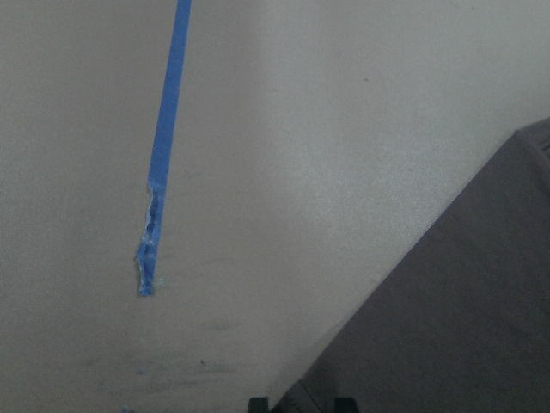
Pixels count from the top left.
1. What's the length of the vector from the surface at column 458, row 26 to the surface at column 271, row 117? Answer in a sentence.
The distance from the surface at column 458, row 26 to the surface at column 271, row 117 is 168 mm.
2. Is the surface at column 171, row 22 nearer to the camera than the surface at column 271, row 117, or the other way round? Answer in a sentence.
When the surface at column 271, row 117 and the surface at column 171, row 22 are compared by distance to the camera, the closer is the surface at column 271, row 117.
3. How much is the distance from the surface at column 18, row 107 to the surface at column 451, row 235? Answer in a sentence.
In the real scene, the surface at column 18, row 107 and the surface at column 451, row 235 are separated by 248 mm, point to point.
4. What's the depth of the surface at column 451, row 235 in this frame? Answer in a sentence.
The estimated depth of the surface at column 451, row 235 from the camera is 203 mm.
5. I'd like to know the distance between the surface at column 171, row 22 and the surface at column 271, row 193. Answer in a sentence.
The vector from the surface at column 171, row 22 to the surface at column 271, row 193 has a length of 151 mm.
6. Guess how far the surface at column 458, row 26 is from the lens. Answer in a sentence.
The estimated depth of the surface at column 458, row 26 from the camera is 292 mm.
7. the depth at the surface at column 18, row 107? Answer in a sentence.
The surface at column 18, row 107 appears at a camera distance of 227 mm.
